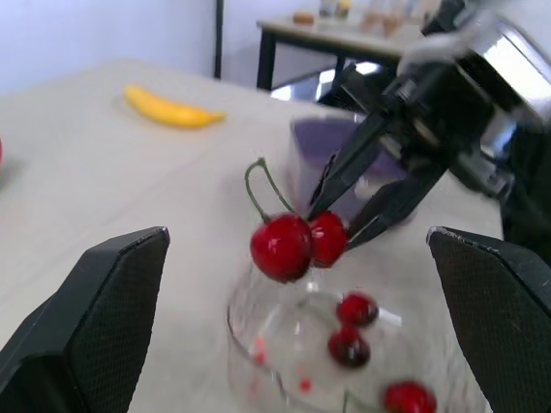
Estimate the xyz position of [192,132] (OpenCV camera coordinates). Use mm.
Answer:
(-128, -114, 583)

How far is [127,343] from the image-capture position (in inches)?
2.82

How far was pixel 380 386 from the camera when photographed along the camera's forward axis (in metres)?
0.276

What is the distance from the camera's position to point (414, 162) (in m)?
0.204

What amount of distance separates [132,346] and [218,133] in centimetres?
53.5

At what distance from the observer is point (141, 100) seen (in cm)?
60.6

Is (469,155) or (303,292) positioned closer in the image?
(469,155)

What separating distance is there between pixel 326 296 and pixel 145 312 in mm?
277

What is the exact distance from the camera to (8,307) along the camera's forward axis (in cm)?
29.1

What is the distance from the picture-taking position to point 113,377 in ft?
0.218

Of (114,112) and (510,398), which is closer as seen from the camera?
(510,398)

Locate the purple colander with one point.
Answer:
[324,141]

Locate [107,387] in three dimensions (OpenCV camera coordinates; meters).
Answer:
(-0.029, 0.031, 0.064)

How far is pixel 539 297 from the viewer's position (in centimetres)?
6.4

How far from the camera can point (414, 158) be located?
0.204 m

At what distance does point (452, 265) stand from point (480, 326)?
0.017 meters

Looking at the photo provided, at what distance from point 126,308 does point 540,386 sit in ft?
0.239

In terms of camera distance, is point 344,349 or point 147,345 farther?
point 344,349
